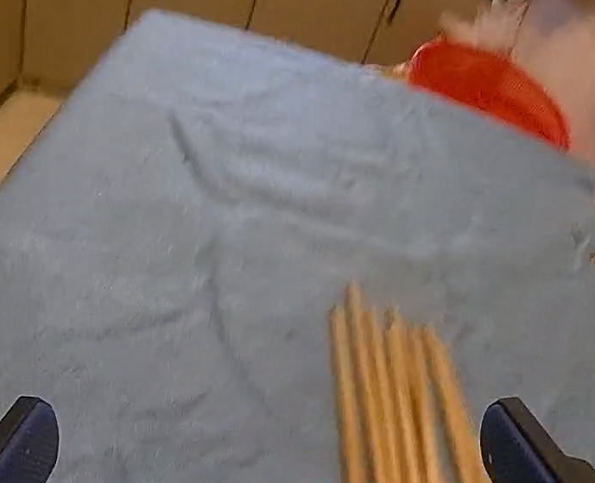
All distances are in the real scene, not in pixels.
**Now find how far pixel (424, 444) is from pixel (254, 141). Tell me briefly.**
About 27.0 centimetres apart.

**Now find how far pixel (473, 41) is from pixel (279, 124). Tell me briefly.**
About 102.7 centimetres apart.

**Now find how far pixel (78, 39) is from pixel (184, 42). Tell me briefly.**
About 121.6 centimetres apart.

**How far is pixel (184, 42) from me, looking through this camera? Tell me briefly.**
Roughly 52.7 centimetres from the viewpoint.

**Is the separation between pixel (473, 41) and the camera under 300 centimetres?**
yes

**So how far away from us is pixel (279, 124) in this picture? Answer in a sentence.**
It's about 45.8 centimetres away.

**distance camera pixel (254, 141)
Tell me briefly.**
Around 42.4 centimetres.

**Depth estimate for pixel (333, 76), please. Tell me briefly.**
Roughly 58.1 centimetres from the viewpoint.

